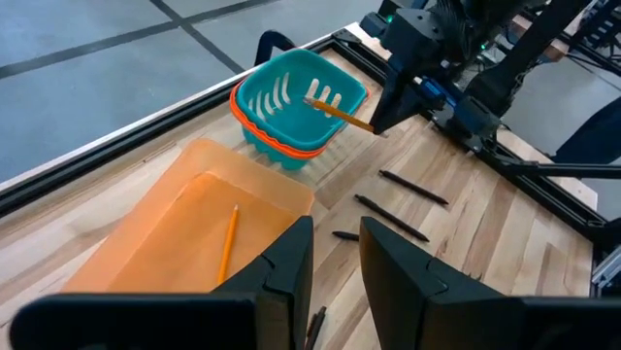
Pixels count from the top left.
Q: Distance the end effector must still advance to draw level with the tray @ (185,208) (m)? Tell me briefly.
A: About 0.300 m, forward only.
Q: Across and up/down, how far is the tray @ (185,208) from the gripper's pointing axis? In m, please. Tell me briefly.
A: You'd move 0.188 m left and 0.135 m down.
